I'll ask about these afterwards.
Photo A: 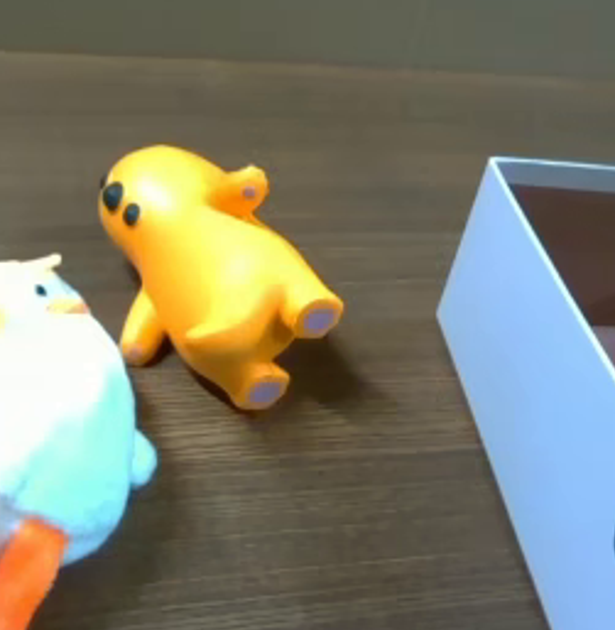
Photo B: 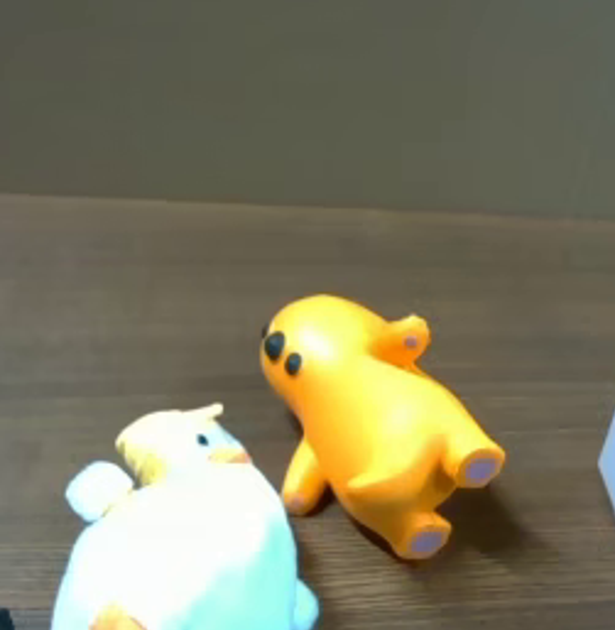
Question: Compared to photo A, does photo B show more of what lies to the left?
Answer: yes

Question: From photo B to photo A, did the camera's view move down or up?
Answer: down

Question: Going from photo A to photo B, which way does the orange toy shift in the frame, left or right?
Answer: right

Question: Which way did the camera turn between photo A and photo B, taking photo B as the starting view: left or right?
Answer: right

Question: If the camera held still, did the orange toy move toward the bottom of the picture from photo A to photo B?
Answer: yes

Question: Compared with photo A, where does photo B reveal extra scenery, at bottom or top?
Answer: top

